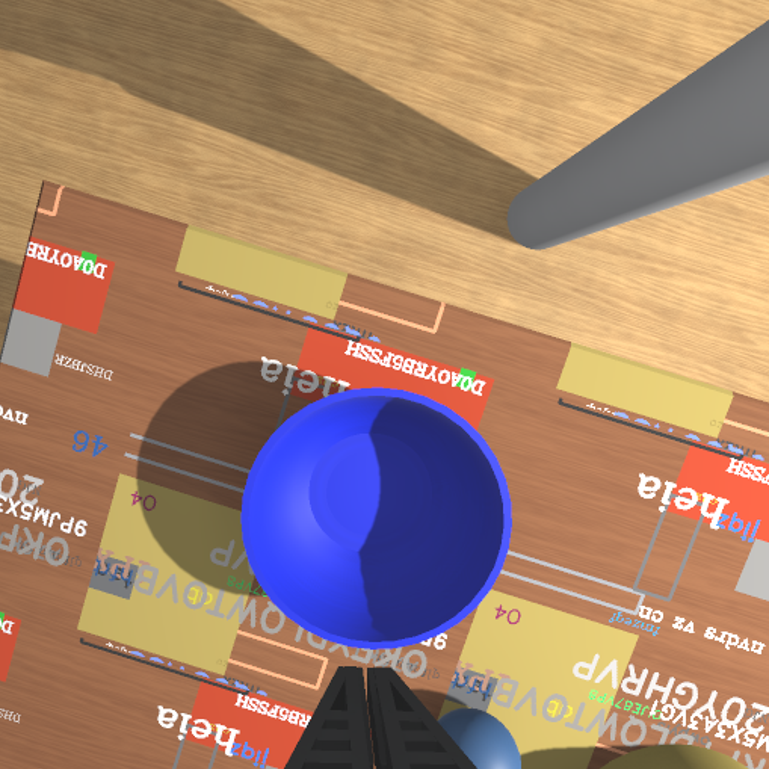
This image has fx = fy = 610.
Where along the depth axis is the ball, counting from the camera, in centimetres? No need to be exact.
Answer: 25 centimetres
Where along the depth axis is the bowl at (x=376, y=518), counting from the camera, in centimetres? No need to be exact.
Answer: 27 centimetres
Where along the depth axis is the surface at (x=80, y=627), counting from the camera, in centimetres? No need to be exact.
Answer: 28 centimetres
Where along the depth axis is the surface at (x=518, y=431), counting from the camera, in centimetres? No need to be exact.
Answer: 26 centimetres
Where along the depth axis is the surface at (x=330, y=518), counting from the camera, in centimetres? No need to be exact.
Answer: 27 centimetres
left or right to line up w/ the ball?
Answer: Right
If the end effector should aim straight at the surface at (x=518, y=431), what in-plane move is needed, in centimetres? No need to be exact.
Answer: 8 centimetres to the right, 3 centimetres up
